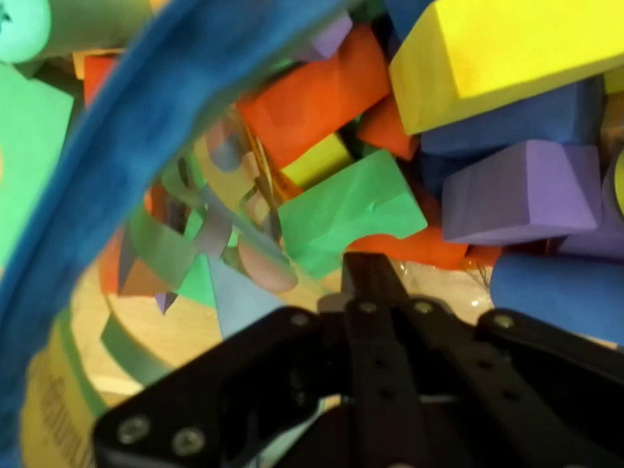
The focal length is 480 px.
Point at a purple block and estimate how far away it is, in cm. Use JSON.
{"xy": [523, 197], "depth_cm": 21.1}
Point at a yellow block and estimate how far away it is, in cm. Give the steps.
Pixel: (326, 158)
Opposite edges: (291, 181), (345, 146)
Size in the image = √((345 - 291)² + (181 - 146)²) = 64 px
Real size ≈ 3.7 cm
Distance = focal length × real size / size in the image = 480 × 3.7 / 64 = 27.8 cm
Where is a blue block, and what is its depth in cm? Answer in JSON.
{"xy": [558, 116], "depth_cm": 21.0}
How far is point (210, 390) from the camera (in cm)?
9.3
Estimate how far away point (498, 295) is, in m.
0.280
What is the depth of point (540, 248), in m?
0.274
